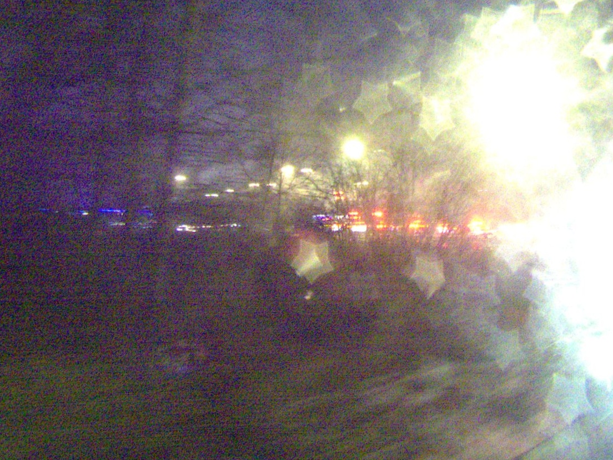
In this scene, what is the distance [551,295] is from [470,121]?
5806 mm

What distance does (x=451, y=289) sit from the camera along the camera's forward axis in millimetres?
5897

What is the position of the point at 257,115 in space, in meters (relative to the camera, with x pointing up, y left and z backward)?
(1.49, 0.64, -7.53)

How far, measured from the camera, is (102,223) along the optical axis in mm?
5423

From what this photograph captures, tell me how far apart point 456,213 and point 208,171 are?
6.00m

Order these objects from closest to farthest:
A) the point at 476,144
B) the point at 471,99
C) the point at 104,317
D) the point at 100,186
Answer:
the point at 100,186 → the point at 104,317 → the point at 476,144 → the point at 471,99

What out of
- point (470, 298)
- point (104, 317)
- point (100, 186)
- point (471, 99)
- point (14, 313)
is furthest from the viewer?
point (471, 99)

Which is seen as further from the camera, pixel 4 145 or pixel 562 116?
pixel 562 116

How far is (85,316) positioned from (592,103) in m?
10.7

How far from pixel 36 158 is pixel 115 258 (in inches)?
49.8

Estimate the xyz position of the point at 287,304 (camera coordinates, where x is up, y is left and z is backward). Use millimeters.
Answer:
(-1051, 253, -8179)

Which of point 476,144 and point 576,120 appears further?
point 476,144

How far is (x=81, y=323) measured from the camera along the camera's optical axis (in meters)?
12.3

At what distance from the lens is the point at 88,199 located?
513 cm

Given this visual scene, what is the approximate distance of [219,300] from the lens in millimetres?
7038

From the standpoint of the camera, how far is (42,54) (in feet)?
17.9

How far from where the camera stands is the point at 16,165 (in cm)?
546

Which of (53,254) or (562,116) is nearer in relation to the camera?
(53,254)

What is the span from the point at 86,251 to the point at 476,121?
29.7ft

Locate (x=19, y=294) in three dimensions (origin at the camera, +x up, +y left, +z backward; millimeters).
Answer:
(-521, 2405, -4960)

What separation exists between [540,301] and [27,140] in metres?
6.03

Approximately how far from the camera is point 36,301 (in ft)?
15.7

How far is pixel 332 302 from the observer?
7856mm
